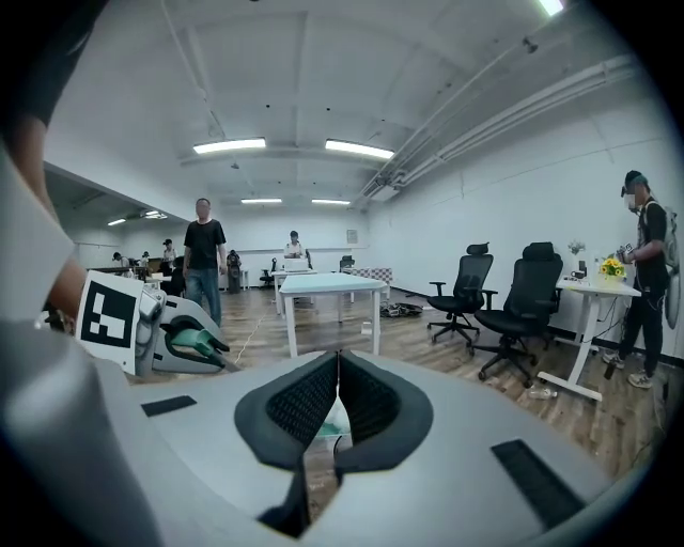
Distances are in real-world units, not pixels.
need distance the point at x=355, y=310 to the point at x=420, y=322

1.18 m

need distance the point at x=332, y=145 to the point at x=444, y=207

2.45 m

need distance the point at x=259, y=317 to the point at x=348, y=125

3.94 m

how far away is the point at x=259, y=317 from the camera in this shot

2.54 m

